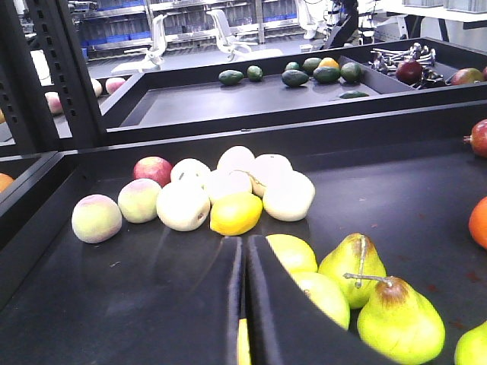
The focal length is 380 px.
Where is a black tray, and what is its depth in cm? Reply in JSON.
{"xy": [137, 289], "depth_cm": 51.6}
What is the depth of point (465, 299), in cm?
43.3
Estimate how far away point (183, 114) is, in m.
1.22
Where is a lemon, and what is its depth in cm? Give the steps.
Pixel: (236, 212)
Opposite edges: (211, 214), (261, 214)
Apparent size = 261 - 211 = 50 px
Actual size ≈ 8.0 cm
Distance = focal length × actual size / apparent size = 380 × 8.0 / 50 = 60.8 cm
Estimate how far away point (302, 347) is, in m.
0.06
